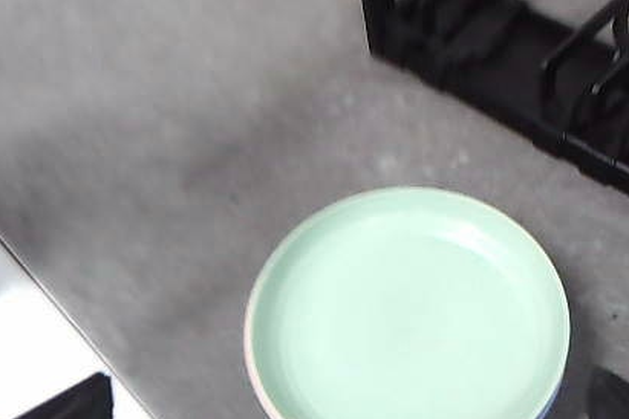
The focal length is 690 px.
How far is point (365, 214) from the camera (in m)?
0.493
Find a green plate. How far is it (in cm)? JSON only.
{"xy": [406, 320], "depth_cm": 45.9}
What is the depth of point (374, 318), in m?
0.464
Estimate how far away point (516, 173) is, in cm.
53.4
